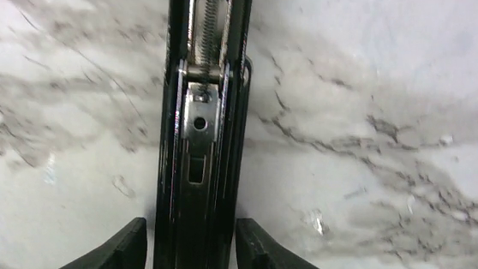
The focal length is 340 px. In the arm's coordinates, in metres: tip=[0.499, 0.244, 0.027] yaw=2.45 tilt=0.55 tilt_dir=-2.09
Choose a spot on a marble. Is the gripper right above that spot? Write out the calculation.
Marble: pixel (361, 167)
Spot straight below the gripper: (191, 223)
Offset right in the picture ~ 0.071 m
Offset up in the picture ~ 0.026 m
Picture right, in the arm's axes = (cos(yaw), sin(yaw)) = (cos(2.45), sin(2.45)) = (-0.770, 0.638)
Picture up, in the arm's axes = (-sin(yaw), cos(yaw)) = (-0.638, -0.770)
Move = offset right * picture right + offset up * picture up = 0.071 * (-0.770, 0.638) + 0.026 * (-0.638, -0.770) = (-0.071, 0.025) m
New position = tip + move = (0.499, 0.244) + (-0.071, 0.025) = (0.428, 0.269) m
Length of the move = sqrt((-0.071)**2 + 0.025**2) = 0.075 m
Lined up (within 0.02 m)? 0.075 >= 0.02, so no
